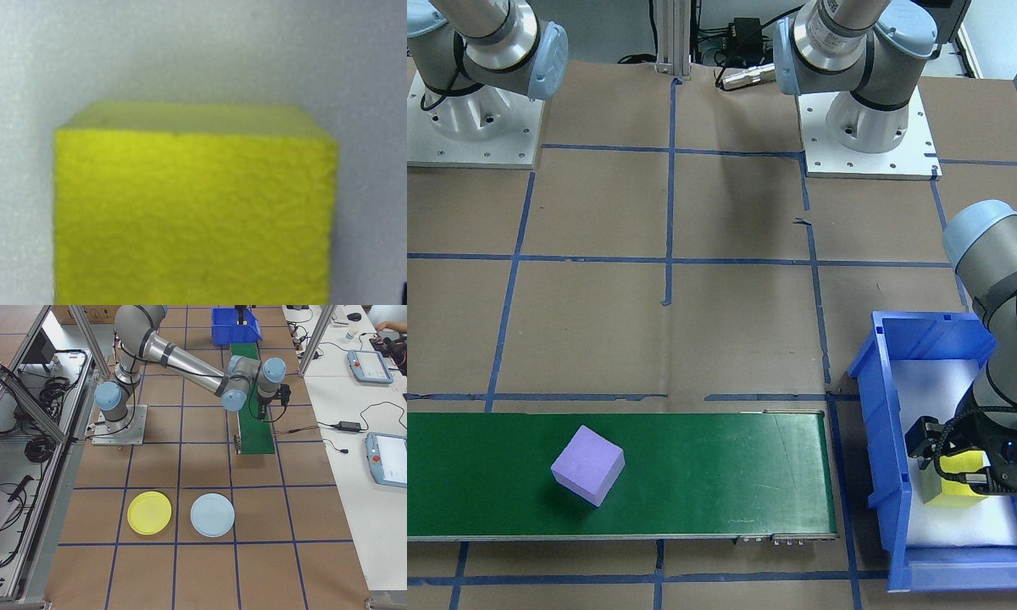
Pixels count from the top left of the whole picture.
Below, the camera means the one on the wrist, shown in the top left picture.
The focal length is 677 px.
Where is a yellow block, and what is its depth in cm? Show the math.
Location: (190, 255)
Opposite edges: (55, 267), (330, 269)
Apparent span = sqrt((330 - 55)^2 + (269 - 267)^2) = 275 px
Actual span ≈ 5.9 cm
Distance = focal length * actual span / apparent span = 677 * 5.9 / 275 = 14.5 cm
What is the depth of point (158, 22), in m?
0.20
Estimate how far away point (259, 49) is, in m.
0.19
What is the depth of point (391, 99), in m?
0.19
